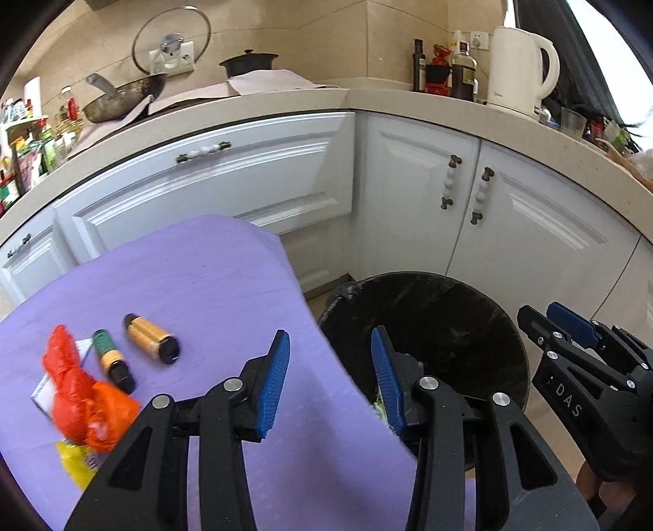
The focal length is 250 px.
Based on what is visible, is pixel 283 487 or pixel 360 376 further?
pixel 360 376

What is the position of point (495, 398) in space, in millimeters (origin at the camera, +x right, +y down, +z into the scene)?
(55, 41, 62)

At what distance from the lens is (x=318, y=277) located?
91.7 centimetres

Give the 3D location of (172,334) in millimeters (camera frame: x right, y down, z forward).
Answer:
(-134, 51, 178)

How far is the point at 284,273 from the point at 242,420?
0.604 feet

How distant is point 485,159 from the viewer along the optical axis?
1.177 feet

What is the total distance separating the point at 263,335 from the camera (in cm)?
17.9

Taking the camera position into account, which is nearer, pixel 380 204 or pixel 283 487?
pixel 283 487

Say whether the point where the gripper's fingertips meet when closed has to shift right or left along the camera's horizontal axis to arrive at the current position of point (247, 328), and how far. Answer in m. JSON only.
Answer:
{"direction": "left", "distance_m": 0.064}

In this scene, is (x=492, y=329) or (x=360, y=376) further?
(x=360, y=376)

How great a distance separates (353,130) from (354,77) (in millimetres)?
292

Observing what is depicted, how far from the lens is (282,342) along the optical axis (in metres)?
0.11

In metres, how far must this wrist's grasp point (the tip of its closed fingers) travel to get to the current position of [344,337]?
0.22

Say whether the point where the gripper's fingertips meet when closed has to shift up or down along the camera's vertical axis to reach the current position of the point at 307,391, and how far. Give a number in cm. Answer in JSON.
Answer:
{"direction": "down", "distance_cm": 3.9}

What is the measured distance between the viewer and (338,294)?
0.32m

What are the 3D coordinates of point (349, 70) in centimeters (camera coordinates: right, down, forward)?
(6.7, -70.1, 65.0)

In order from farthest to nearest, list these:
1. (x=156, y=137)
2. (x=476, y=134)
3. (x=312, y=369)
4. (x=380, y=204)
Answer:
(x=380, y=204)
(x=156, y=137)
(x=476, y=134)
(x=312, y=369)

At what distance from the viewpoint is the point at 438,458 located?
1.74 inches

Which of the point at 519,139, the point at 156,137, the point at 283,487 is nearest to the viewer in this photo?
the point at 283,487

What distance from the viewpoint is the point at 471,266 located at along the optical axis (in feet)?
1.59

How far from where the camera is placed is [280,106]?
48.2 cm

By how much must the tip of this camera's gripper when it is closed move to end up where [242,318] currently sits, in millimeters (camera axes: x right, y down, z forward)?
(-71, 1, 62)

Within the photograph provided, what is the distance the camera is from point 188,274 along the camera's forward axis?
0.769 ft

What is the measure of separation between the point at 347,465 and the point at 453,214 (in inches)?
19.85

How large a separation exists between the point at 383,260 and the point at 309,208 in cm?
27.3

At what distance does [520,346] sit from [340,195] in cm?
60.0

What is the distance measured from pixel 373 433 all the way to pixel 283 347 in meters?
0.08
